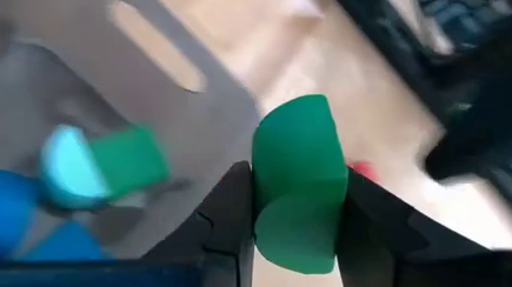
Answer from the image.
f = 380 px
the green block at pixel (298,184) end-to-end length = 4.5 cm
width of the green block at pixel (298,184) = 2.1 cm
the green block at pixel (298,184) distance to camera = 8.1 cm
